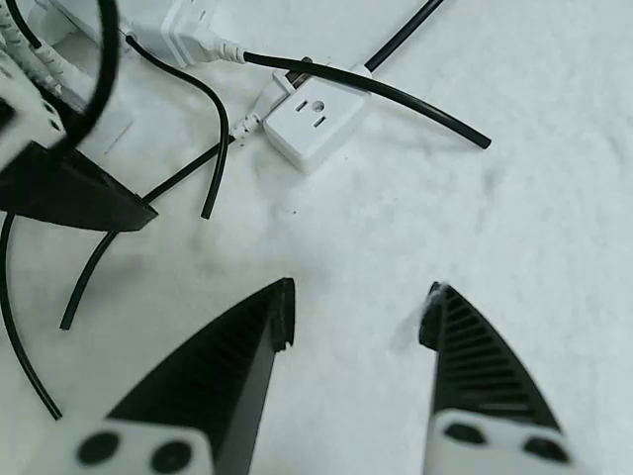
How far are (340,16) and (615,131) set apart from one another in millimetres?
143

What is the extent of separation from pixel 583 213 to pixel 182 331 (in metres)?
0.186

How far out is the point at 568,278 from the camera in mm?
190

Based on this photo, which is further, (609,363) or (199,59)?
(199,59)

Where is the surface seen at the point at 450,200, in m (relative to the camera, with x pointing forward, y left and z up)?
(0.205, -0.063, 0.014)

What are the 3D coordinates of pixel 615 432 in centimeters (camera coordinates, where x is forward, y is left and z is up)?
(17.4, -11.8, -7.8)

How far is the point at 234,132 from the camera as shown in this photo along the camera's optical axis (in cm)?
22.6

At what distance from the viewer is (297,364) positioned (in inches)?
7.78

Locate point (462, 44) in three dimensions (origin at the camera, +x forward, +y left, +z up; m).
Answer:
(0.223, -0.075, 0.093)

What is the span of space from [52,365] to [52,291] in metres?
0.036

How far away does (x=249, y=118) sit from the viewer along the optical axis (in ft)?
0.731

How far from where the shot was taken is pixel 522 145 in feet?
0.676

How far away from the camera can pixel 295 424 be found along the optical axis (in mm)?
192

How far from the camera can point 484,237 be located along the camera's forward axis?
199 mm

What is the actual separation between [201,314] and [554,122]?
0.185m

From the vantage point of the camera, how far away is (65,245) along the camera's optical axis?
8.99 inches

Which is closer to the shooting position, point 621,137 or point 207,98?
point 621,137

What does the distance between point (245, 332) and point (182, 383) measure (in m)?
0.022

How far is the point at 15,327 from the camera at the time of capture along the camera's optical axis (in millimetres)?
219

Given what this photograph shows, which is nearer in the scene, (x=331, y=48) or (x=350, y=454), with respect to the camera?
(x=350, y=454)

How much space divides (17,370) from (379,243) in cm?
18.1
